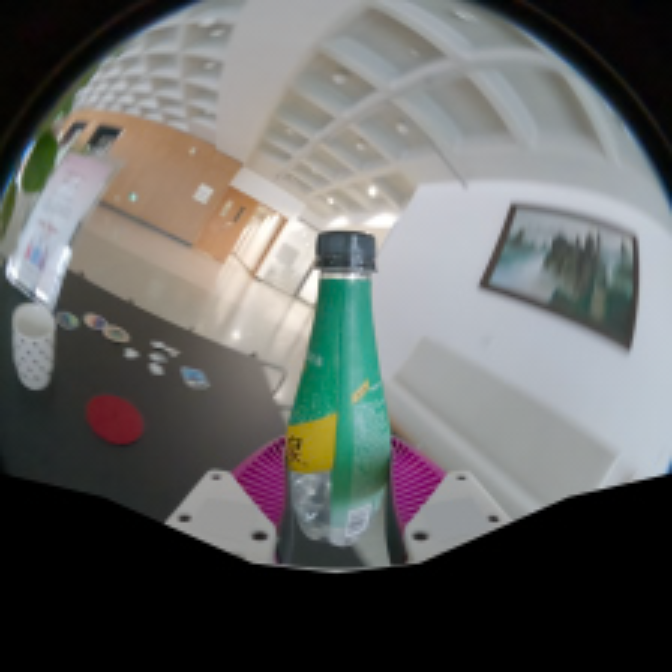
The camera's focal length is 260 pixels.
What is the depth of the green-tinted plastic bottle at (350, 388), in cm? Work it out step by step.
Physical span ≈ 3.6 cm
Opposite edges: (301, 386), (382, 390)
Apparent span = √((382 - 301)² + (390 - 386)²) = 81 px
Distance from the camera = focal length × physical span / apparent span = 260 × 3.6 / 81 = 11.6 cm
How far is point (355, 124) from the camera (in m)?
2.79
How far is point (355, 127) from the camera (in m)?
2.83
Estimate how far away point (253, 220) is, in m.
6.19
